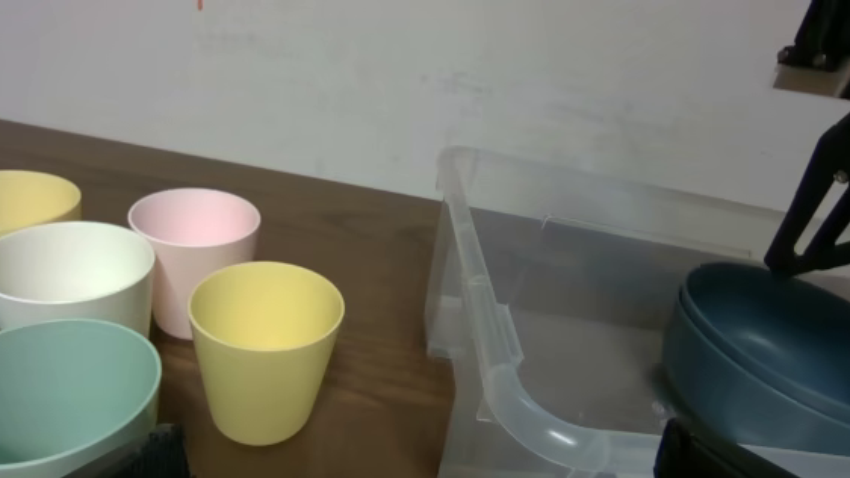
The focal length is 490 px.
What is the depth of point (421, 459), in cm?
29.4
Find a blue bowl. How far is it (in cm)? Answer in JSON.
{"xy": [800, 338], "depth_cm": 39.4}
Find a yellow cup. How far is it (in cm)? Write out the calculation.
Position in the image: (266, 309)
Opposite edges: (225, 432), (281, 263)
Size in the image = √((281 - 225)² + (432 - 263)²) = 178 px
Actual size ≈ 9.9 cm
Depth = focal length × actual size / size in the image = 490 × 9.9 / 178 = 27.3 cm
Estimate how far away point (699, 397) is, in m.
0.342
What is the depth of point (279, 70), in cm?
53.7
